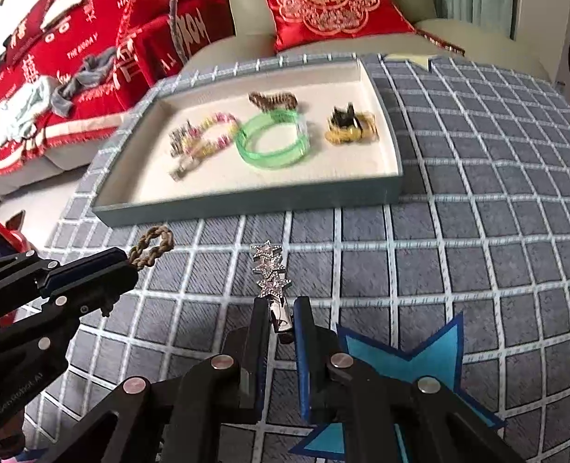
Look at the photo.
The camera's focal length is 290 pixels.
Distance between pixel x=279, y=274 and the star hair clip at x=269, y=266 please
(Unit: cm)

0.6 centimetres.

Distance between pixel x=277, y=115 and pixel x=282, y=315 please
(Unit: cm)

23.1 centimetres.

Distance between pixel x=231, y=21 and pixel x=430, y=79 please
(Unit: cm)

121.3 centimetres.

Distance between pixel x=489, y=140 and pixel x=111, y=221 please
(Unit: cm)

40.9 centimetres.

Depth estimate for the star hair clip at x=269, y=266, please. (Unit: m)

0.142 metres.

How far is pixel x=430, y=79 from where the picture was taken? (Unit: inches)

12.4 inches.

